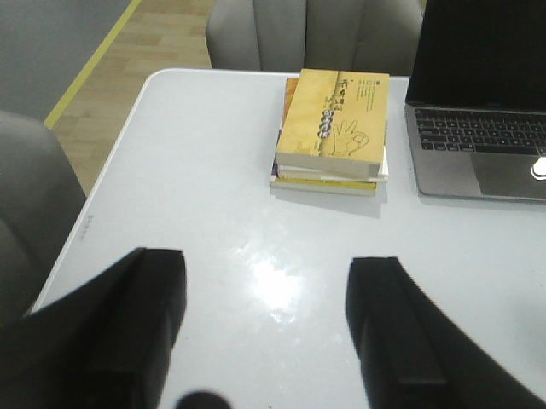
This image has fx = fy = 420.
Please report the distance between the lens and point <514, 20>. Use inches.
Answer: 24.7
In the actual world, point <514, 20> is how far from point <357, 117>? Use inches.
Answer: 10.9
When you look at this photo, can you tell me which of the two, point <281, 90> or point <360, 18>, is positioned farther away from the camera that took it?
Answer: point <360, 18>
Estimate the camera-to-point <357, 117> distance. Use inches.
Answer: 24.3
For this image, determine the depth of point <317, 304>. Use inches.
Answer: 19.6
